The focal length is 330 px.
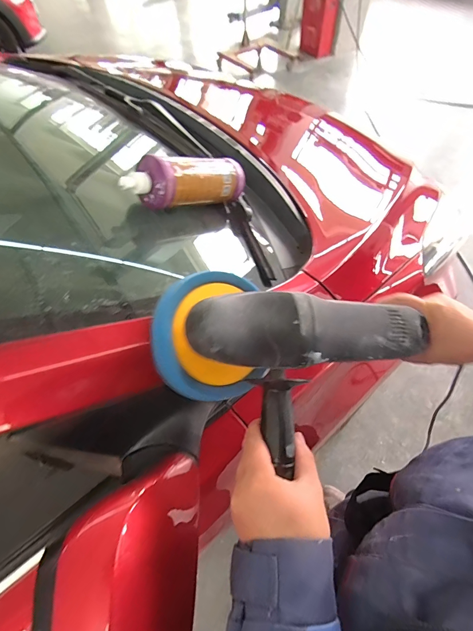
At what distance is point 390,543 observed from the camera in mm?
242

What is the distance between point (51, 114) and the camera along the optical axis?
1.799 meters

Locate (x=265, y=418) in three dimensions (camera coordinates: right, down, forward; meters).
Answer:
(0.027, 0.098, 0.313)

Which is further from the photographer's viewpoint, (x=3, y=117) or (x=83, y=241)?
(x=83, y=241)

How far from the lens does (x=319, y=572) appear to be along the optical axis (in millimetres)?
247

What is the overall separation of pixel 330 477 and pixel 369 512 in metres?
0.935

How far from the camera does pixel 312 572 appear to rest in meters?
0.244

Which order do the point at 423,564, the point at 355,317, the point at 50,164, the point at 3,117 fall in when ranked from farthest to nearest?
the point at 50,164
the point at 3,117
the point at 355,317
the point at 423,564

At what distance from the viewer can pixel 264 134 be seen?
67.59 inches

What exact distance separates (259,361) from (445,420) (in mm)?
1324

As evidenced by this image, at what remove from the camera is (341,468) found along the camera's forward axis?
1229 mm

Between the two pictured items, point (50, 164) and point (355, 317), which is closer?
point (355, 317)

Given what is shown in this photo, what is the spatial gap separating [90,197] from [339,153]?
152.6 centimetres

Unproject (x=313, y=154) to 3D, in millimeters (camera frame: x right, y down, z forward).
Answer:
(371, -773, 1585)

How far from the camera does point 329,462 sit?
123.7cm

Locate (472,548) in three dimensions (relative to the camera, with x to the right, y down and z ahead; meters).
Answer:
(0.145, 0.143, 0.202)

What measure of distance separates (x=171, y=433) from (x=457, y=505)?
0.272 meters

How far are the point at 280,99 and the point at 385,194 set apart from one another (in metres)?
0.617

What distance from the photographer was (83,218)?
2.215 meters

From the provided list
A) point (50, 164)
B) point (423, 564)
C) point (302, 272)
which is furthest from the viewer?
point (50, 164)

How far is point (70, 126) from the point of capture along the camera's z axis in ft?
6.096

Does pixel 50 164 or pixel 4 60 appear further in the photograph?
pixel 50 164

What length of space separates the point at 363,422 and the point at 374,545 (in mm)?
1142
